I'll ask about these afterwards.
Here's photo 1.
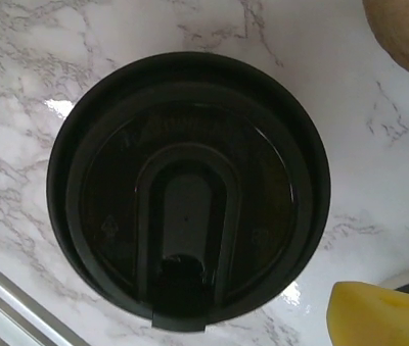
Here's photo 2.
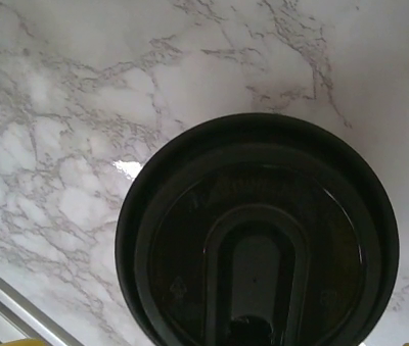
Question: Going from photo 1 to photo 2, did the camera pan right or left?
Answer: Left

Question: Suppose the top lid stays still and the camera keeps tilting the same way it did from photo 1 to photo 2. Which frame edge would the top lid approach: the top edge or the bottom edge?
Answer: The bottom edge

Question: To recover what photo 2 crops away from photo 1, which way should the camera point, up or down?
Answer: Down

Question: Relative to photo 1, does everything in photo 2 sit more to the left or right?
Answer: Right

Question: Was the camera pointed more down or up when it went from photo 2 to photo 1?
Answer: Down

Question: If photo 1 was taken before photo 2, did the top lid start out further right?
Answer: No

